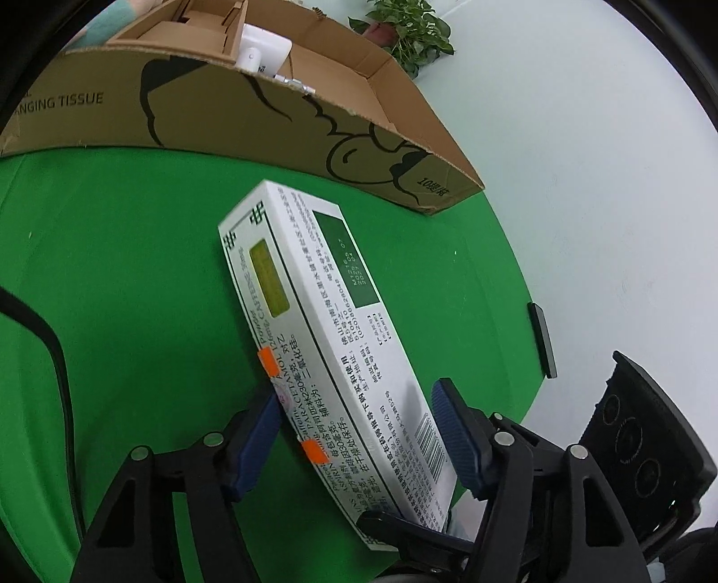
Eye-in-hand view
z offset the surface at [470, 117] from the surface at [155, 136]:
55.4 cm
z offset the surface at [433, 245] from the surface at [316, 389]:
19.8 cm
sensor-to-surface at [299, 390] distance:
10.1 cm
